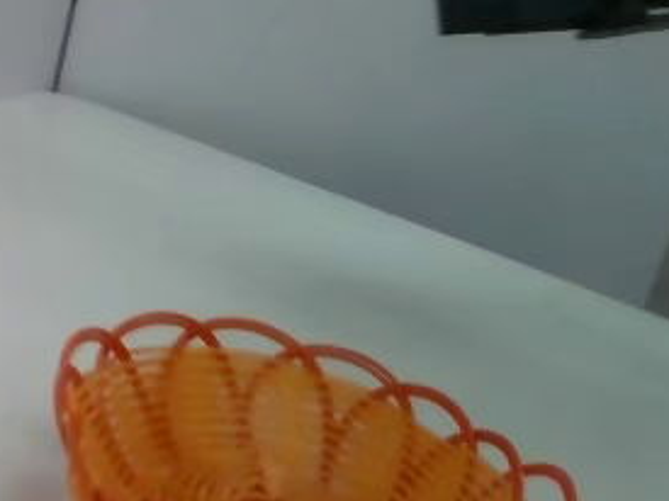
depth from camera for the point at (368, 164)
34.4 inches
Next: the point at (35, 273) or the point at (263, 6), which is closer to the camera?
the point at (35, 273)
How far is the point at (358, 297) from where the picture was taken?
26.1 inches
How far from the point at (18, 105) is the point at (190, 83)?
4.0 inches
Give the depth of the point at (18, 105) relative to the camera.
31.9 inches
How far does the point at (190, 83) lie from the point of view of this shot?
34.0 inches
